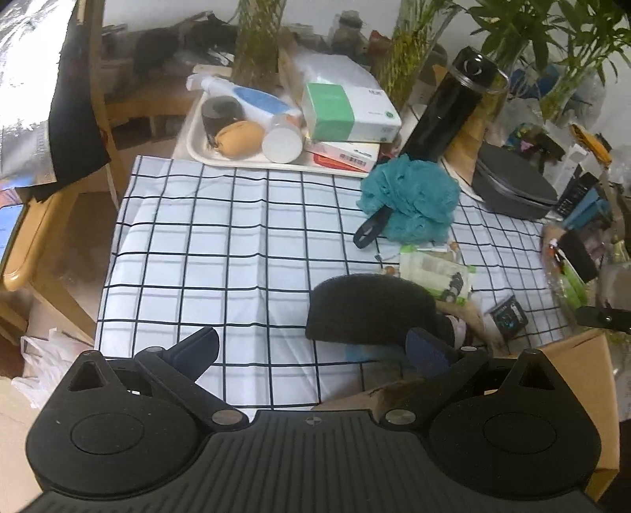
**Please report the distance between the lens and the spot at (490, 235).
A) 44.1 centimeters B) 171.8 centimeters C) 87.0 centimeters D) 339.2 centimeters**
A)

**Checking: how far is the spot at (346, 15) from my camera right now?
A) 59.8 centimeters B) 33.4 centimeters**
A)

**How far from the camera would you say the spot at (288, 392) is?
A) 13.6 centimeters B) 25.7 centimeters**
B)

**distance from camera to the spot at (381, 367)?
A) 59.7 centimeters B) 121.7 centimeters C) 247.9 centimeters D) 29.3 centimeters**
D)

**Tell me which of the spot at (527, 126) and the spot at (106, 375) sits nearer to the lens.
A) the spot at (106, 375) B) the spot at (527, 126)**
A)

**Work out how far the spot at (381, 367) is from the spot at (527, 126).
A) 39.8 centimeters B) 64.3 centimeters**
B)

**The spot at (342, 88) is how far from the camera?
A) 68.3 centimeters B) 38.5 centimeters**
B)

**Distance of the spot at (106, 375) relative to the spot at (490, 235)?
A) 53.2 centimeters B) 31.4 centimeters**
A)

